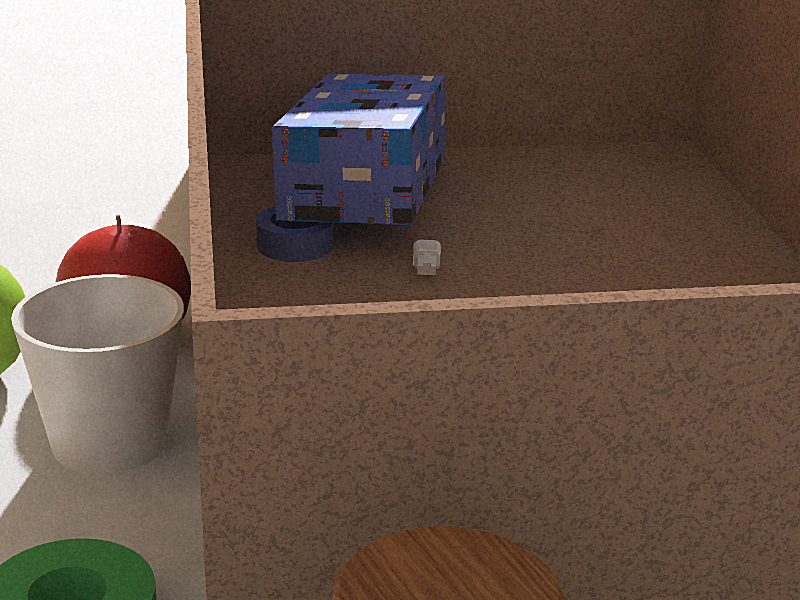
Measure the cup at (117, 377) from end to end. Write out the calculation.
Actual size ≈ 10.0 cm
Edge pixels: (85, 276), (145, 464)
Size in pixels = √((145 - 85)² + (464 - 276)²) = 197 px
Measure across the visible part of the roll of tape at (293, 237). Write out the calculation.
Actual size ≈ 5.1 cm
Edge pixels: (256, 227), (332, 249)
Size in pixels = √((332 - 256)² + (249 - 227)²) = 79 px
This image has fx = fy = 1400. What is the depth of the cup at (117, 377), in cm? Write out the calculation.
Distance = focal length × actual size / size in pixels = 1400 × 10.0 / 197 = 71.1 cm
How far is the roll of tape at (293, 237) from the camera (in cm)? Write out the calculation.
Distance = focal length × actual size / size in pixels = 1400 × 5.1 / 79 = 90.4 cm
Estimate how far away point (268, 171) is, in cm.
104.1
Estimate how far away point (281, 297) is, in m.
0.856
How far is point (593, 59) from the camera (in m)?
1.076
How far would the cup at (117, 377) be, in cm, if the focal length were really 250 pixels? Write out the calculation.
Distance = focal length × actual size / size in pixels = 250 × 10.0 / 197 = 12.7 cm
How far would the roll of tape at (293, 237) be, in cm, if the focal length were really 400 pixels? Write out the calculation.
Distance = focal length × actual size / size in pixels = 400 × 5.1 / 79 = 25.8 cm
